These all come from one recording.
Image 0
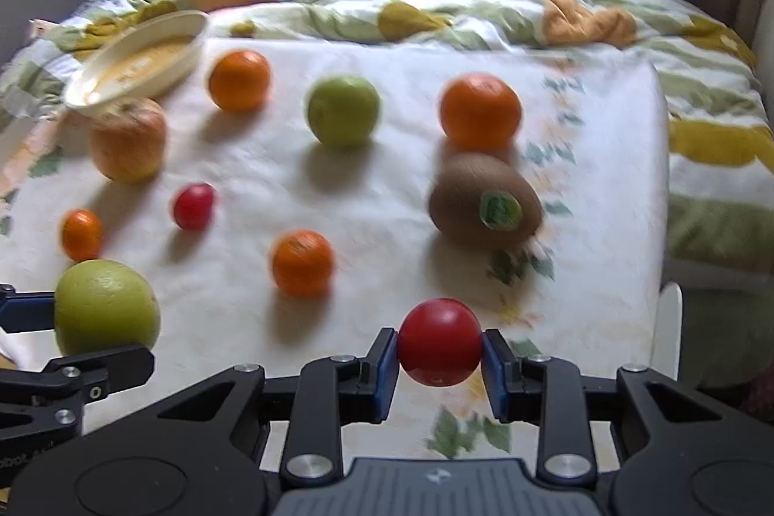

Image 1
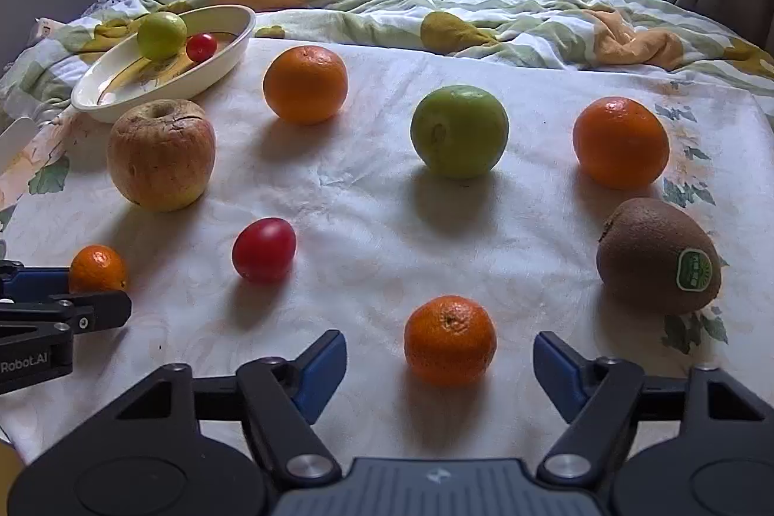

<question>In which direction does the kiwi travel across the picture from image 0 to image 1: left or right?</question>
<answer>Right.</answer>
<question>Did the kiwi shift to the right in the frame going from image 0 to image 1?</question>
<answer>Yes.</answer>
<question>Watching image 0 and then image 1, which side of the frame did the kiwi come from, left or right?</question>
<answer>Left.</answer>
